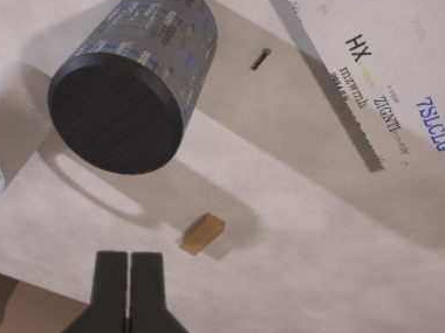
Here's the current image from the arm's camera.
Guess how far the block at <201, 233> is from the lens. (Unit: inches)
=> 15.4 inches
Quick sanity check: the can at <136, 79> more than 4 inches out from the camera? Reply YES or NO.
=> YES
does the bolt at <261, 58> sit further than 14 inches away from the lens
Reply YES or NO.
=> NO
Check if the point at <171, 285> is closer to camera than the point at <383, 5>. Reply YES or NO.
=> NO
